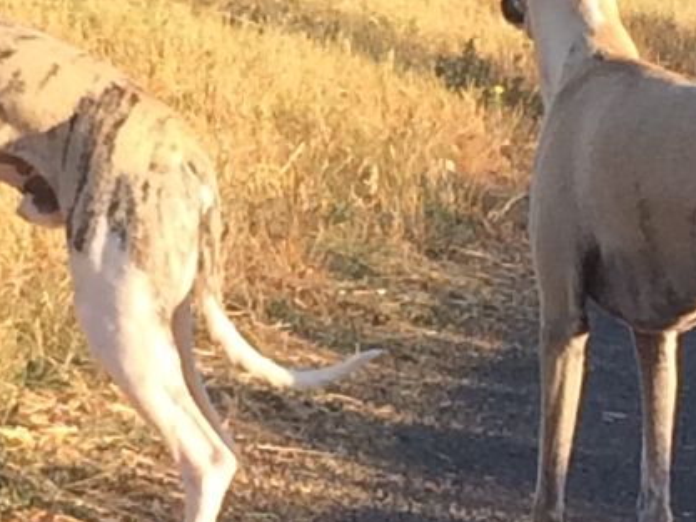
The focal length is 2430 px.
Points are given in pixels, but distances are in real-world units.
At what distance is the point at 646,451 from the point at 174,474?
1.36 metres

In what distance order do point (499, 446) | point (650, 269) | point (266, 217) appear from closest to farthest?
1. point (650, 269)
2. point (499, 446)
3. point (266, 217)

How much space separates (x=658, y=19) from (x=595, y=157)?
37.6ft

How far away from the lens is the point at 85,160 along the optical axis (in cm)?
556

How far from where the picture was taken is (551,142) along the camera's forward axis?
19.3 ft

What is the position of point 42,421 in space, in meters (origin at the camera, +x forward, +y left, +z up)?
(6.85, 0.86, -0.45)

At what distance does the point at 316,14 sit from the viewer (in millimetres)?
14576

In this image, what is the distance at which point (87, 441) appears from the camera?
6749 millimetres

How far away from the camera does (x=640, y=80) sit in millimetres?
5877

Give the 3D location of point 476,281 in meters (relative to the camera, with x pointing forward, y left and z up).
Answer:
(9.82, -0.52, -0.08)

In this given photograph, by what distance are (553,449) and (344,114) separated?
5785mm

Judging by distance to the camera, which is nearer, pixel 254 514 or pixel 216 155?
pixel 254 514

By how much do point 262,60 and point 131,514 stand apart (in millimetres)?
6221

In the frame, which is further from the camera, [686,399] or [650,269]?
[686,399]

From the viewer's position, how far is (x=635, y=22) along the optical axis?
1644 cm

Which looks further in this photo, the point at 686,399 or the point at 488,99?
the point at 488,99

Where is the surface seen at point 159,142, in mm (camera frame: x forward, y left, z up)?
(5591, 435, 273)

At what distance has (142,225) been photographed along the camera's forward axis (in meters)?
5.49

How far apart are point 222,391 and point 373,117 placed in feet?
13.9

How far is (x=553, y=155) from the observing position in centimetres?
585

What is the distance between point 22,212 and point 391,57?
288 inches

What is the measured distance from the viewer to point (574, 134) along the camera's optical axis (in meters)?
5.81

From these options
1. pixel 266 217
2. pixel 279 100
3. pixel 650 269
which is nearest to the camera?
pixel 650 269
